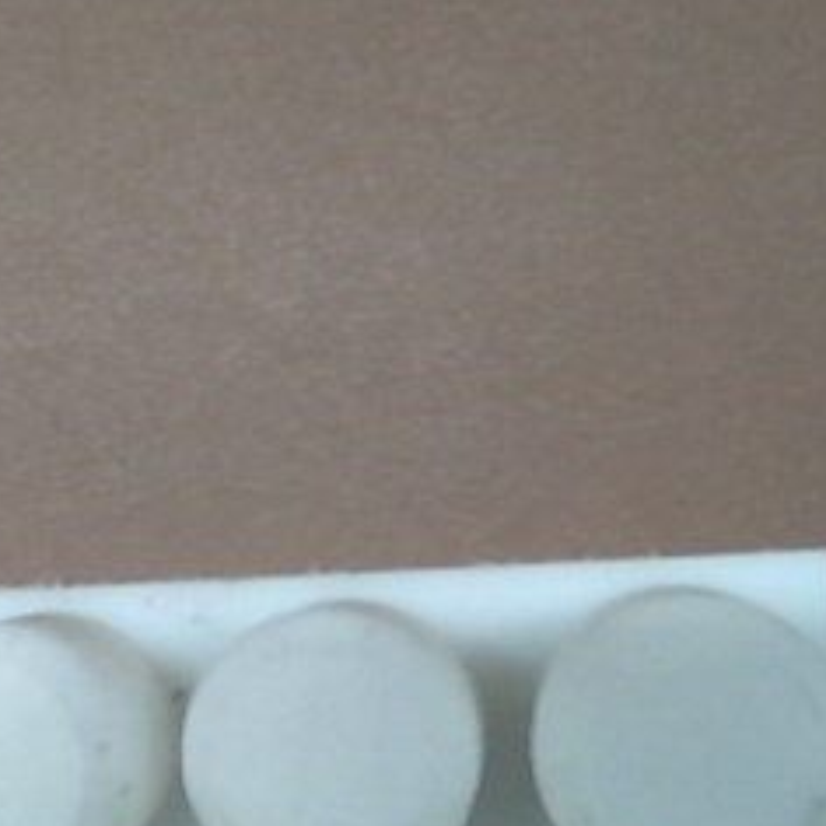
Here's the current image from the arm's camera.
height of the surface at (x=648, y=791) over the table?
Relative to the table, the height of the surface at (x=648, y=791) is 1.2 inches.
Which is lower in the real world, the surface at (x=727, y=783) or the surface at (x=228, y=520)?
Of the surface at (x=727, y=783) and the surface at (x=228, y=520), the surface at (x=228, y=520) is lower.
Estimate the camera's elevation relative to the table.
The camera is 5.8 inches above the table.
